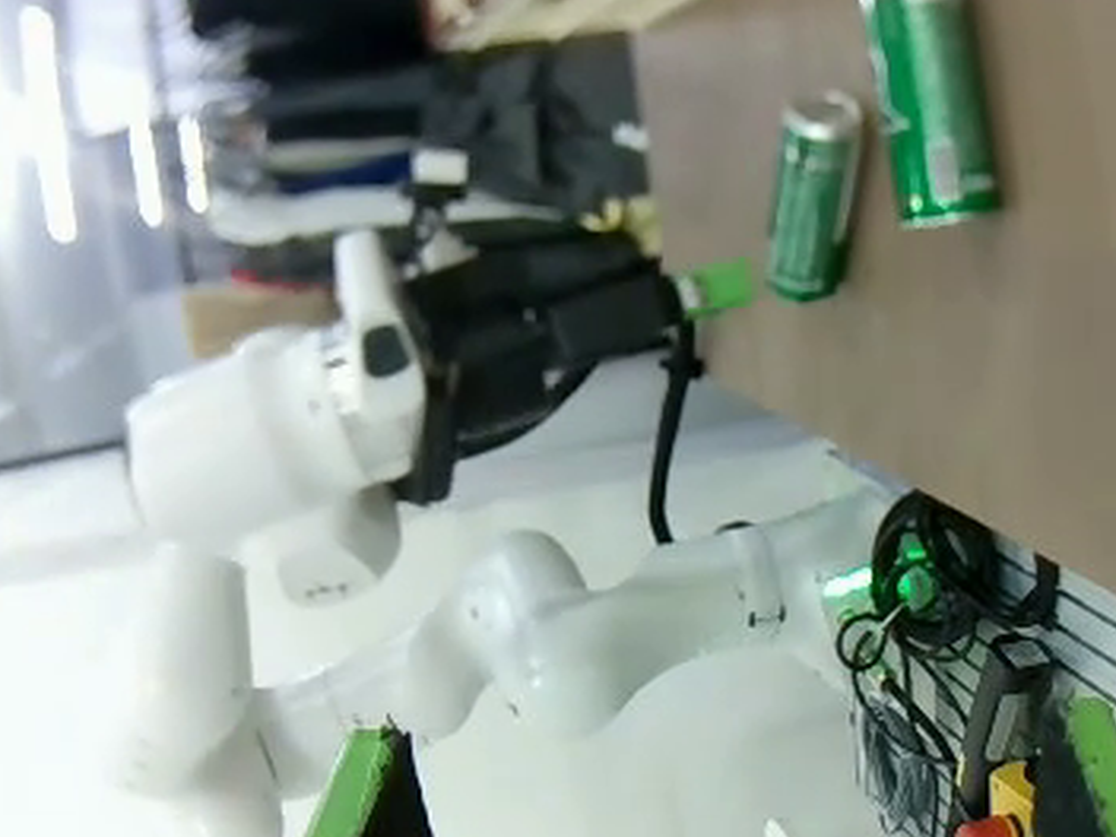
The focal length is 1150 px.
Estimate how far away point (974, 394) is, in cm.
61.5
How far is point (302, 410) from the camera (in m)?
0.56
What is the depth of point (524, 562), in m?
0.95
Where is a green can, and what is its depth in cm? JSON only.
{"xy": [924, 58], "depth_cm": 52.3}
